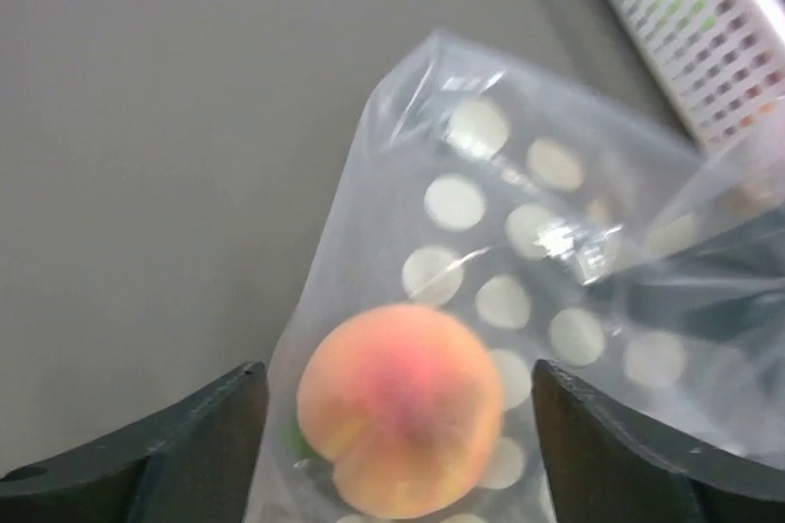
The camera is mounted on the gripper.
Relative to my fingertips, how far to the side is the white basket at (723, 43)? Something like 6.8 inches right.
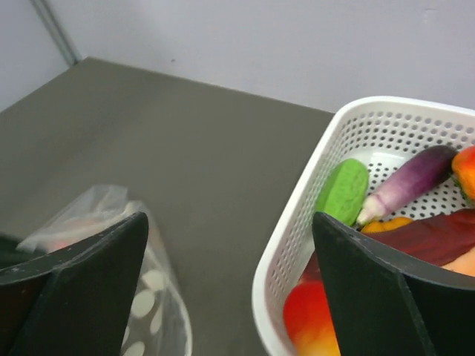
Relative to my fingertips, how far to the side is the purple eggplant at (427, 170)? Something like 9.2 inches right.
